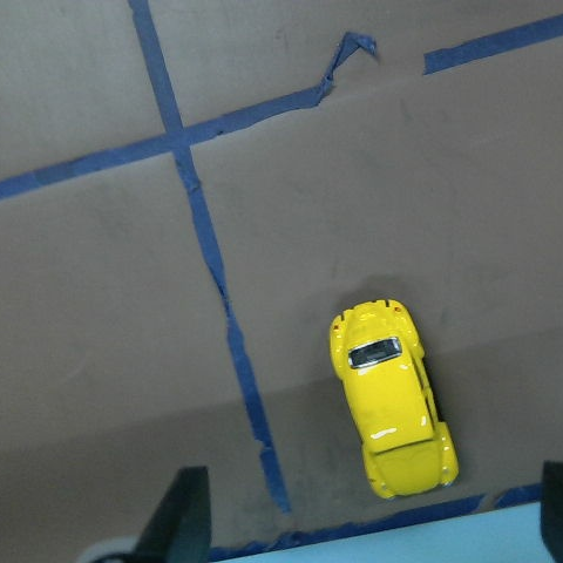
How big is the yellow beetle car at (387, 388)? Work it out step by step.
True size ≈ 10.2 cm
Edges: (362, 304), (419, 491)
Size in pixels = sqrt((419 - 362)^2 + (491 - 304)^2) = 195 px
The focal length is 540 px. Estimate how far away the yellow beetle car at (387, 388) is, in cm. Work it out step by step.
Depth = focal length * true size / size in pixels = 540 * 10.2 / 195 = 28.2 cm
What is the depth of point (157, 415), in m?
0.316
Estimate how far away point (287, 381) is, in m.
0.307
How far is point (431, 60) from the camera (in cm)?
27.6
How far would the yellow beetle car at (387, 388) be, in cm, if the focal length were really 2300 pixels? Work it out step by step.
Depth = focal length * true size / size in pixels = 2300 * 10.2 / 195 = 120.3 cm
